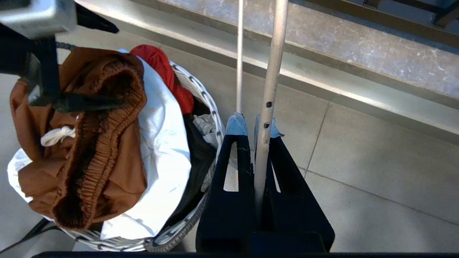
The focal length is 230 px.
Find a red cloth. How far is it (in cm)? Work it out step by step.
Location: (161, 68)
Opposite edges: (140, 44), (194, 107)
Size in pixels = √((194 − 140)² + (107 − 44)²) = 83 px
Actual size ≈ 15.4 cm
Depth = focal length × actual size ÷ size in pixels = 230 × 15.4 ÷ 83 = 42.7 cm
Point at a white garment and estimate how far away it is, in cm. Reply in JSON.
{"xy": [161, 150], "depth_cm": 39.9}
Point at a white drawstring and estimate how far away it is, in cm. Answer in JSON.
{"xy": [57, 136], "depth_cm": 31.7}
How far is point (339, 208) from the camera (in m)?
0.706
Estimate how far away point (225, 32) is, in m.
0.591
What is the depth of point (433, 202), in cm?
69.0
